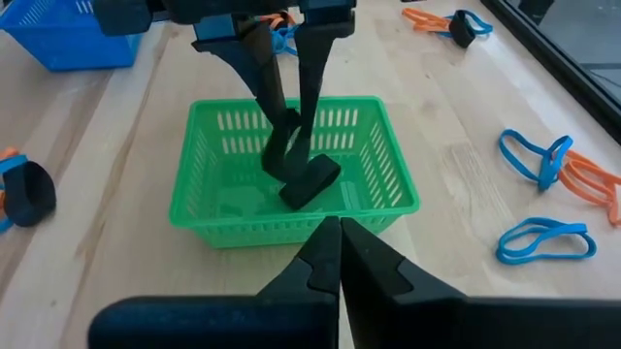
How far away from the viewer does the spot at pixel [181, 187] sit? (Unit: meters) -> 0.194 m
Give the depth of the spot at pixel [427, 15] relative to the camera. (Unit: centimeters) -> 46.4 cm
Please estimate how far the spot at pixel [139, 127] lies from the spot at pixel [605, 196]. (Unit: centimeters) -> 43.3 cm
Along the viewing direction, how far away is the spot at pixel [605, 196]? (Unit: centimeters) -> 27.7 cm
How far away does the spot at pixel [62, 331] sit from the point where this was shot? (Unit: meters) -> 0.190 m
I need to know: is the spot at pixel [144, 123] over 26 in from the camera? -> no
